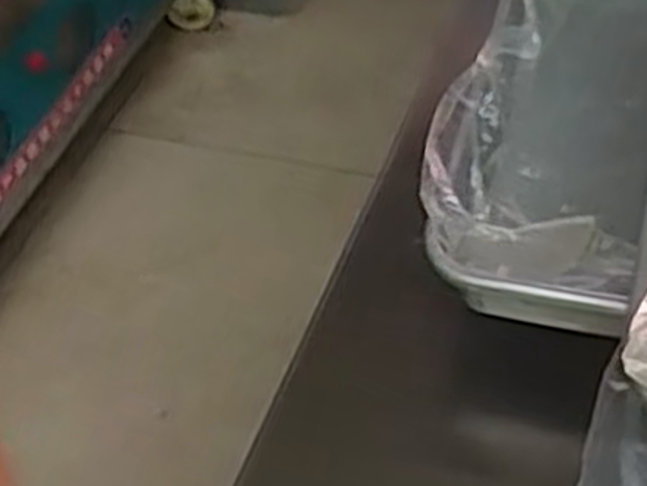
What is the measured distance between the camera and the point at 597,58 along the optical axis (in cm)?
69.3

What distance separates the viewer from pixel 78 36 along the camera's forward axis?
6.537 ft

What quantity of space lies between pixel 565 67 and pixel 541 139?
73 millimetres

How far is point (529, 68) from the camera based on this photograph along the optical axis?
2.120 ft

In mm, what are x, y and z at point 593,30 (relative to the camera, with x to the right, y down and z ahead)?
(174, -138, 709)

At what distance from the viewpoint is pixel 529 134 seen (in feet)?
2.122

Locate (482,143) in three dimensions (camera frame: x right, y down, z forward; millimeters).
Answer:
(89, -55, 612)

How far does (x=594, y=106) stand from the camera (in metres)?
0.664

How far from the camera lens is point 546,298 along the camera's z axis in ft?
1.727

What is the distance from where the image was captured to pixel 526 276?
0.529 meters

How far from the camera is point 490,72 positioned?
61.4 centimetres

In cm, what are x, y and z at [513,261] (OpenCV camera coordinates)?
(9.2, 0.9, 53.1)

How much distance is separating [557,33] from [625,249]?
9.28 inches

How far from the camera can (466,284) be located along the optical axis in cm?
53.9
